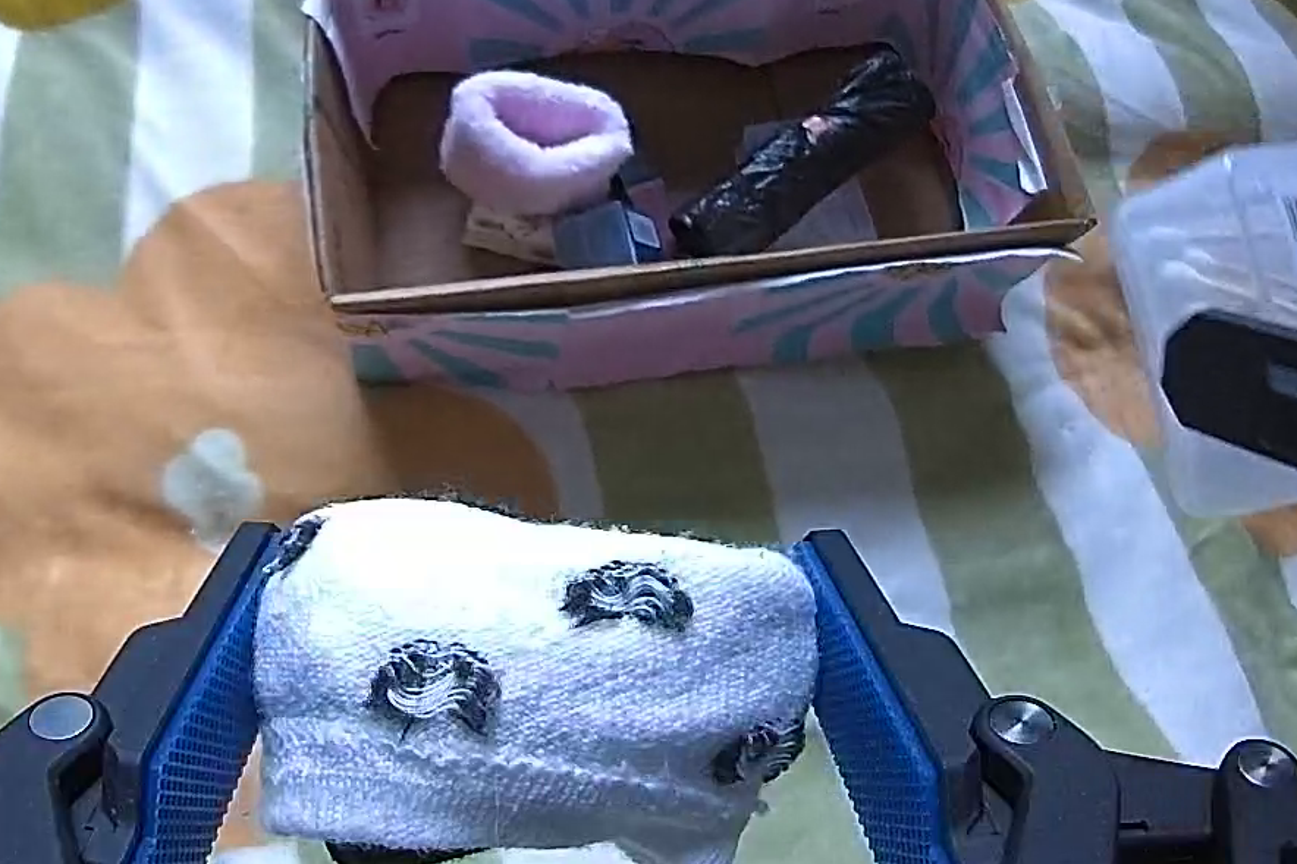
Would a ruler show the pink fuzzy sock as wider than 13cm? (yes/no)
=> No.
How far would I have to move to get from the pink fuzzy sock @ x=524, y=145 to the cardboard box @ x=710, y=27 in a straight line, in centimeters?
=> 14.0cm.
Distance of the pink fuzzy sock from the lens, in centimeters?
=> 35.5cm.
